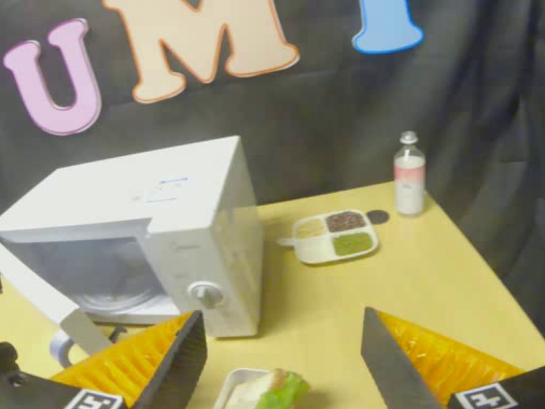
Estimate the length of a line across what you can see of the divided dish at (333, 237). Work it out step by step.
True span ≈ 16.8 cm
Opposite edges: (288, 245), (373, 229)
Apparent span = √((373 − 288)² + (245 − 229)²) = 86 px
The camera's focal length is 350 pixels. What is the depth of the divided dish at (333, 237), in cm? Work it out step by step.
Depth = focal length × true span ÷ apparent span = 350 × 16.8 ÷ 86 = 68.4 cm
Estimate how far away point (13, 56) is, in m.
0.618
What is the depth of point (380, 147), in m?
0.768
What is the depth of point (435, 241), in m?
0.590
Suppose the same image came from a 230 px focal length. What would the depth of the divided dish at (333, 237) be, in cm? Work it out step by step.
Depth = focal length × true span ÷ apparent span = 230 × 16.8 ÷ 86 = 44.9 cm
